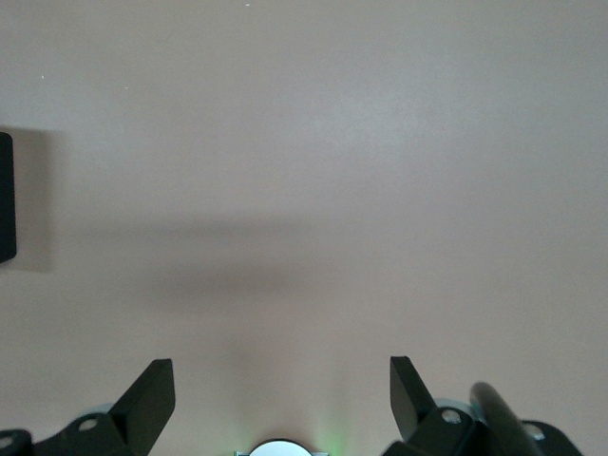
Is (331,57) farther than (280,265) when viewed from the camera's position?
No

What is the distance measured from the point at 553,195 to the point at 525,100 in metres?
0.170

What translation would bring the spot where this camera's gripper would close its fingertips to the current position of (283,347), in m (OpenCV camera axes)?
(-0.032, 0.162, 0.528)

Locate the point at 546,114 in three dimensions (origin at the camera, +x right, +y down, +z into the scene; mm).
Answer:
(403, -193, 610)

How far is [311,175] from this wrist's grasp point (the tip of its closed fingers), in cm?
49.7

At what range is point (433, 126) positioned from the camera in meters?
0.618

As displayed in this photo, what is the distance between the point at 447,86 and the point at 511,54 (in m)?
0.113

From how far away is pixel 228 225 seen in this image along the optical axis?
65.4 centimetres

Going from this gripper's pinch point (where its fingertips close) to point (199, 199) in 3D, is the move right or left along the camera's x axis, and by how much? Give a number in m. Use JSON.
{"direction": "left", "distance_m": 0.177}

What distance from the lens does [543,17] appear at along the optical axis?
23.04 inches

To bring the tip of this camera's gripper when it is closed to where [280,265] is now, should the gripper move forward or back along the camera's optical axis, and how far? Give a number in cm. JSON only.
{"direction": "forward", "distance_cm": 50.1}

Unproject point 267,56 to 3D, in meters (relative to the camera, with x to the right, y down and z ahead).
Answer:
(-0.064, -0.286, 0.604)

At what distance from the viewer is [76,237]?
26.13 inches

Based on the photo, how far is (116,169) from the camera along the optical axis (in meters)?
0.641

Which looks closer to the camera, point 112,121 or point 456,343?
point 112,121

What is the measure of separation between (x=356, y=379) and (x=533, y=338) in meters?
0.337

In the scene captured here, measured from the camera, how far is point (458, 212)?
0.641 m

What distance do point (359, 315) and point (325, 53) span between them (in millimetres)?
460

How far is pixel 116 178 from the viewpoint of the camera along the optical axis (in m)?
0.644

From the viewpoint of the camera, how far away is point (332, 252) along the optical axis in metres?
0.658

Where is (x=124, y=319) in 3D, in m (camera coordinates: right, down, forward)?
(-0.343, 0.170, 0.690)

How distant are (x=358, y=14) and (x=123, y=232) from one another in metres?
0.548

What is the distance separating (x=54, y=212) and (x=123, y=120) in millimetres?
212

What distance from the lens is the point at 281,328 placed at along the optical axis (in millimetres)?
685

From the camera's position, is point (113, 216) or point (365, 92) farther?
point (113, 216)
